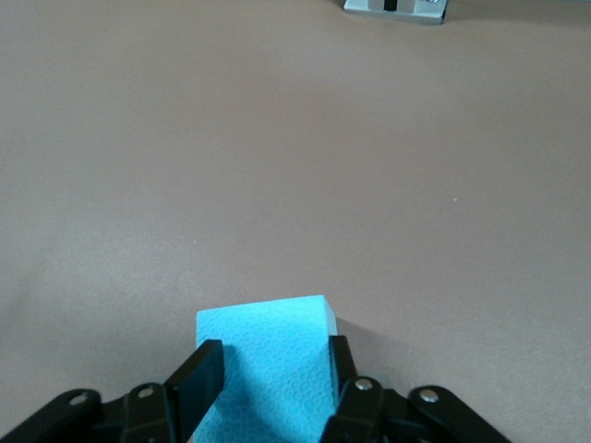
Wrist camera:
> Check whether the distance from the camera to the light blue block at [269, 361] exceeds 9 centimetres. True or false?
True.
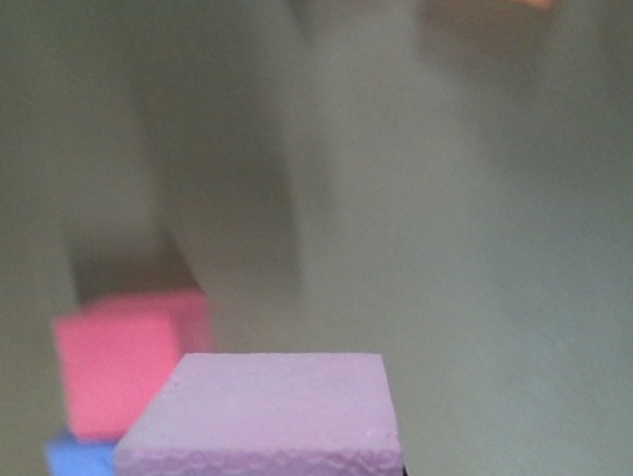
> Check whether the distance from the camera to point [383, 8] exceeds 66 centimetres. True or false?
False.
